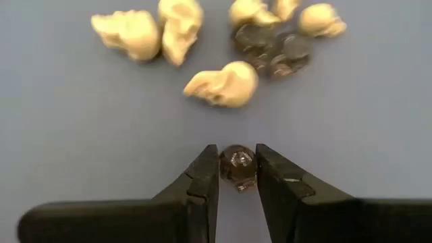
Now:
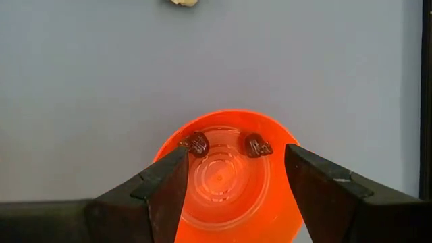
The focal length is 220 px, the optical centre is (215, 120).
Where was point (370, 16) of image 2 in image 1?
out of view
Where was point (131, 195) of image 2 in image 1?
on the gripper
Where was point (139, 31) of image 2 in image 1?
[153, 139]
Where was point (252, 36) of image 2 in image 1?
[331, 152]
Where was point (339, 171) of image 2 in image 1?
on the gripper
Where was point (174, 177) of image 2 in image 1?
on the gripper
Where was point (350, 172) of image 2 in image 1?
on the gripper
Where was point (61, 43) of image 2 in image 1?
[37, 152]
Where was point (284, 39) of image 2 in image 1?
[383, 159]
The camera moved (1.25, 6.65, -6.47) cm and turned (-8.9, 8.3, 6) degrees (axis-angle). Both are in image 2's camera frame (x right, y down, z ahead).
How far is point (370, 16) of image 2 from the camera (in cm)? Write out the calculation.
Match in image 1: out of view, so can't triangulate
Depth by eye ~ 21.6 cm
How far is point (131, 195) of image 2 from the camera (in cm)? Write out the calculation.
Match in image 1: it moves with the camera, so can't triangulate
Depth by eye ~ 6.0 cm
